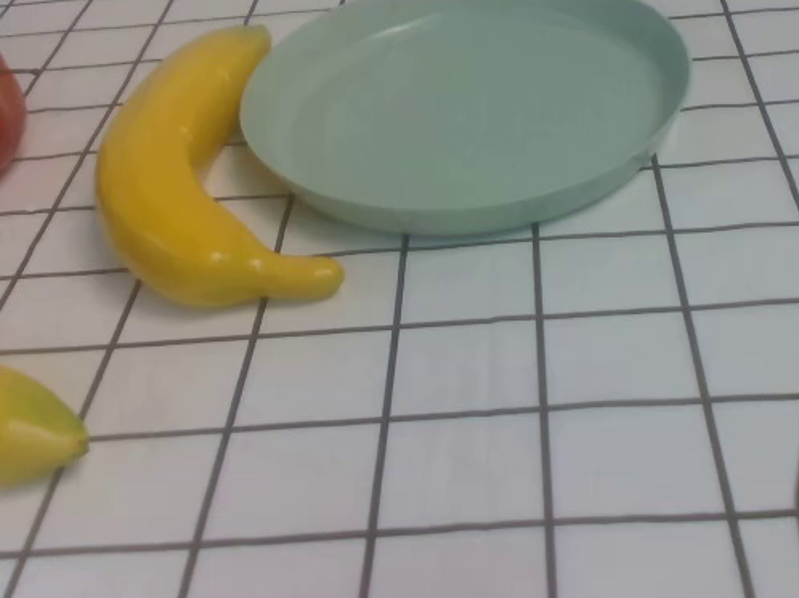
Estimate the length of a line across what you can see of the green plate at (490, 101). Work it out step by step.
Real size ≈ 18.5 cm
Opposite edges: (242, 127), (686, 82)
Apparent size = √((686 - 242)² + (127 - 82)²) = 446 px
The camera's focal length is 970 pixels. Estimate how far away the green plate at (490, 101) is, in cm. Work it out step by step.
Depth = focal length × real size / apparent size = 970 × 18.5 / 446 = 40.2 cm
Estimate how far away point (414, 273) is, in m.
0.354
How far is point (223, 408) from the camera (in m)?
0.312
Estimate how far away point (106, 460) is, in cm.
29.9
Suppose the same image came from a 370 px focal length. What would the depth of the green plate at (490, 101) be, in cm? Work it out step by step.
Depth = focal length × real size / apparent size = 370 × 18.5 / 446 = 15.3 cm
